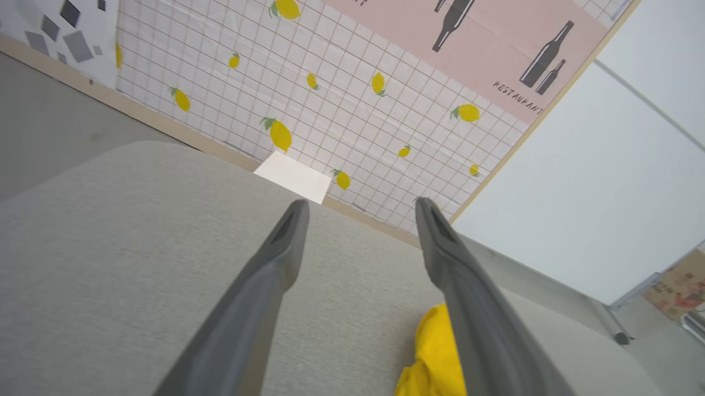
How much larger is the depth of the spot at pixel (560, 271) than that of the spot at pixel (365, 378)? Use cm. Don't use digits. -> one hundred eight centimetres
which is nearer, the spot at pixel (143, 246) or the spot at pixel (643, 138) -> the spot at pixel (143, 246)
Figure out whether the spot at pixel (502, 81) or the spot at pixel (281, 128) is nearer the camera. -> the spot at pixel (502, 81)
What's the camera depth reading for the spot at pixel (351, 138)? Use cm. Don't use digits. -> eighty-nine centimetres
In the actual world, the spot at pixel (281, 128) is how far from the spot at pixel (365, 378)? Use cm. Don't use digits. -> seventy-nine centimetres
